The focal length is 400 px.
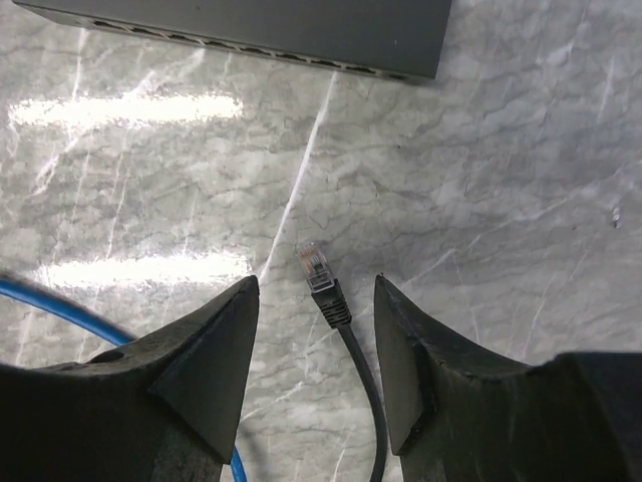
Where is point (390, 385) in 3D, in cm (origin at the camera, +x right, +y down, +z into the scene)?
(1.6, 3.9, 10.5)

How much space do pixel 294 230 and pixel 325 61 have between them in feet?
0.251

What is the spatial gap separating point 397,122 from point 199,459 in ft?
0.497

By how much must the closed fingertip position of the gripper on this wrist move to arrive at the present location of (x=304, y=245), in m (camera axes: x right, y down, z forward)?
(-0.006, -0.015, 0.044)

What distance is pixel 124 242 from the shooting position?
19.0 cm

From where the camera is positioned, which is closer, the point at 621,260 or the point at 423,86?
the point at 423,86

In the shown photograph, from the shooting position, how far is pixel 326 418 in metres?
0.218

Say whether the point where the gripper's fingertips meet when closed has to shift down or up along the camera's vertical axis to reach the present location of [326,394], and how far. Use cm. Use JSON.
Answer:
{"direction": "down", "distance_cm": 6.6}

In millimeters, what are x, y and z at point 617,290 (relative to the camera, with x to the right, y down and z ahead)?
(152, 27, 206)

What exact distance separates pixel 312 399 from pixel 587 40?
220 mm

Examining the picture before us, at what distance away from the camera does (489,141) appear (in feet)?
0.605

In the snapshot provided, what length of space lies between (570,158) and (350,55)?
11.8cm

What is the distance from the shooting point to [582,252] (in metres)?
0.200

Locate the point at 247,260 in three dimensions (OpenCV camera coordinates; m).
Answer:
(-0.040, 0.011, 0.194)

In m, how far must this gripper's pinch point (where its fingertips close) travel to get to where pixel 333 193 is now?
0.056

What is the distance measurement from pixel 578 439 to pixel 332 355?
18.4 centimetres

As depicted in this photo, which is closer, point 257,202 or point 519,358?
point 257,202

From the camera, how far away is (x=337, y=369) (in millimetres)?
211

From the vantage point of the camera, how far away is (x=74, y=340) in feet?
0.661

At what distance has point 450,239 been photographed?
195 millimetres

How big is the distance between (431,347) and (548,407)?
0.153 ft

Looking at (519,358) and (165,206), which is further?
(519,358)

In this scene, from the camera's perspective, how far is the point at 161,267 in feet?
0.635

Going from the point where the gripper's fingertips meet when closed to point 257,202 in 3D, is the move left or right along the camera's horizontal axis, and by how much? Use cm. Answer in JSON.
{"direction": "left", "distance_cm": 2.8}

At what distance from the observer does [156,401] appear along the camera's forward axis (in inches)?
2.53
